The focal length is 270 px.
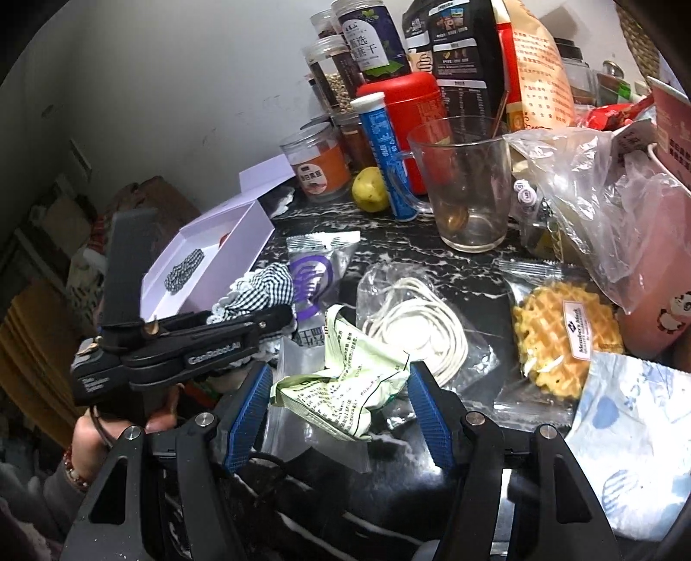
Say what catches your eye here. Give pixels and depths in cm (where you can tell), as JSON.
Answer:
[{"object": "glass mug", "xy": [471, 181]}, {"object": "crumpled pale-green packet", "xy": [341, 389], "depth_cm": 11.7}]

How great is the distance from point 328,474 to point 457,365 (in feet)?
0.37

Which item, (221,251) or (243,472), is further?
(221,251)

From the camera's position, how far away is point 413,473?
0.13 metres

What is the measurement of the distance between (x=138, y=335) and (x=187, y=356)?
3.2 cm

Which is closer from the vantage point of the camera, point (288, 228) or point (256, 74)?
point (288, 228)

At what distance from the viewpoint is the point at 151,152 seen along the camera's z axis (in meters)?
0.80

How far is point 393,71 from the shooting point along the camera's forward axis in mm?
209

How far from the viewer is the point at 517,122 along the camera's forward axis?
15.2 centimetres

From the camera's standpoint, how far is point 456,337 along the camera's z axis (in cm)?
16.5

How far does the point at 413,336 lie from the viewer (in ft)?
0.56

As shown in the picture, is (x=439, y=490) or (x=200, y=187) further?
(x=200, y=187)

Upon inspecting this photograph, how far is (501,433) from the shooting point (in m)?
0.06

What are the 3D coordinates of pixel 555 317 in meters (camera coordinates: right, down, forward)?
(0.135, 0.014, 0.127)

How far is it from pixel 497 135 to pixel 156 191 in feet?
3.59

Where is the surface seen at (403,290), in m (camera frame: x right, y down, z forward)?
(0.047, -0.004, 0.197)

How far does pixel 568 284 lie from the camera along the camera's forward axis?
0.14 metres

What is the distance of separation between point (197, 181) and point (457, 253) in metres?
0.99
